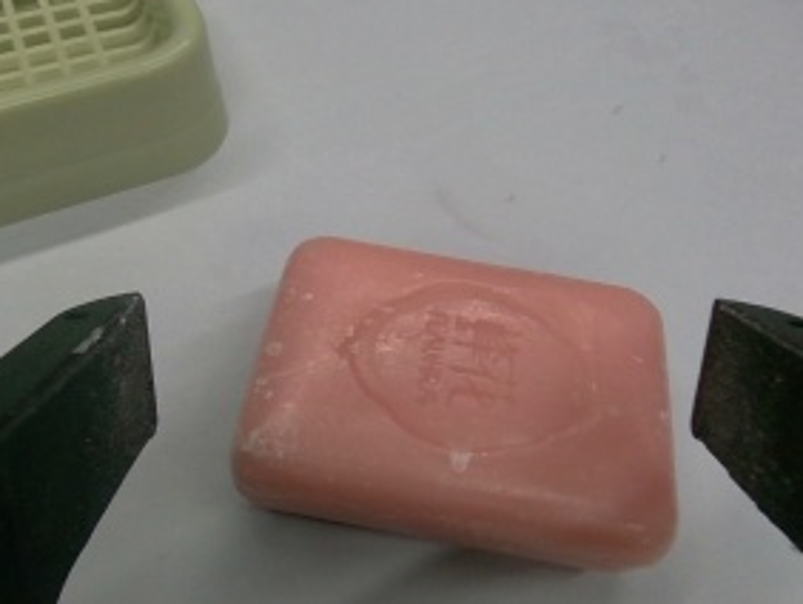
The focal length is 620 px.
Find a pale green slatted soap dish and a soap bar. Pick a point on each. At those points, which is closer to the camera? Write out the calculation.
Pale green slatted soap dish: pixel (15, 47), depth ≈ 17.1 cm
Soap bar: pixel (457, 420), depth ≈ 10.8 cm
Comparison: 10.8 < 17.1
Answer: soap bar
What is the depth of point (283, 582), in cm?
11.7
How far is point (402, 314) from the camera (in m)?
0.118
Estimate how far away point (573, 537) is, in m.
0.102
